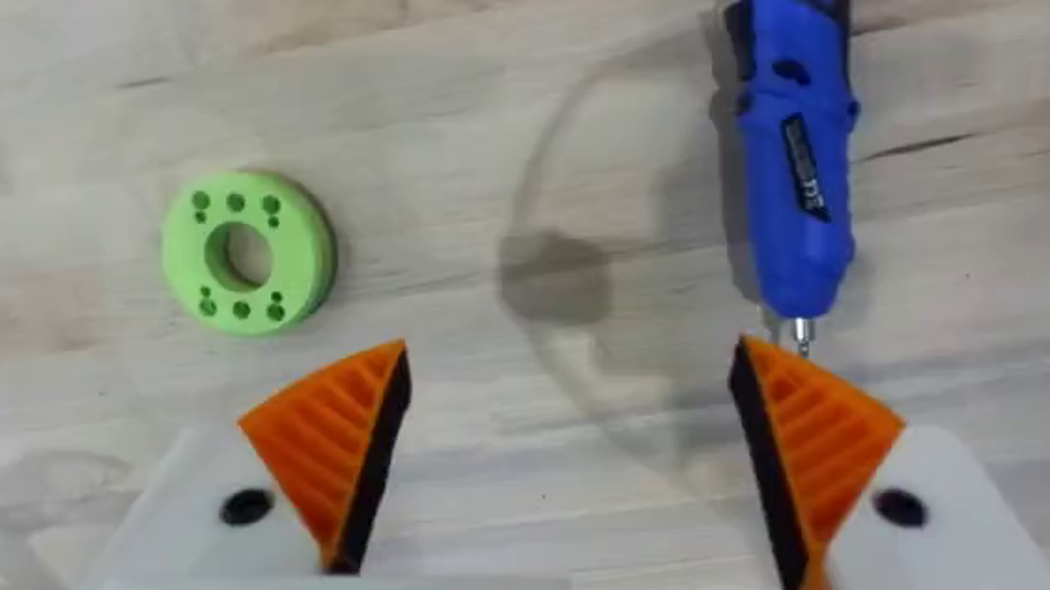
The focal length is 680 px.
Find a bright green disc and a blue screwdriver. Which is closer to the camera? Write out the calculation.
Bright green disc: at (251, 198), depth ≈ 35.6 cm
Blue screwdriver: at (791, 34), depth ≈ 30.2 cm
Depths: 30.2 < 35.6
Closer to the camera: blue screwdriver
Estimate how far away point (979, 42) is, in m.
0.330
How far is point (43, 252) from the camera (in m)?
0.395
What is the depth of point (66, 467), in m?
0.427
